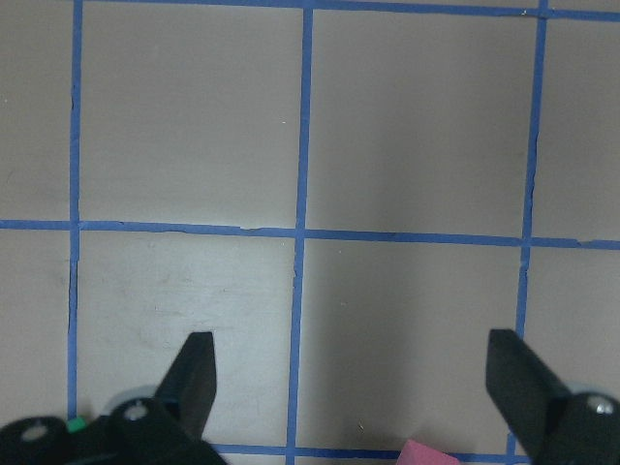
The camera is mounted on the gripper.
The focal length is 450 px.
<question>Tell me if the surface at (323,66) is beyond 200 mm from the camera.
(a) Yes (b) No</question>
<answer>(a)</answer>
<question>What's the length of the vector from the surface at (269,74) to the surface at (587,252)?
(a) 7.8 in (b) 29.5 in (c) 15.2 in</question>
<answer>(c)</answer>
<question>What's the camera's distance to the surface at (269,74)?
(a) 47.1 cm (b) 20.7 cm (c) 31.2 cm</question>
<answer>(a)</answer>
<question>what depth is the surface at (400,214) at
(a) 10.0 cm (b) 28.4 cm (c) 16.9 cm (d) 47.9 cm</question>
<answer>(d)</answer>
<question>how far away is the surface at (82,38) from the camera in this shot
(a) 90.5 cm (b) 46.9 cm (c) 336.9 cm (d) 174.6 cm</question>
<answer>(b)</answer>
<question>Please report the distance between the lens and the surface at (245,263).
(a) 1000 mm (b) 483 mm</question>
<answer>(b)</answer>
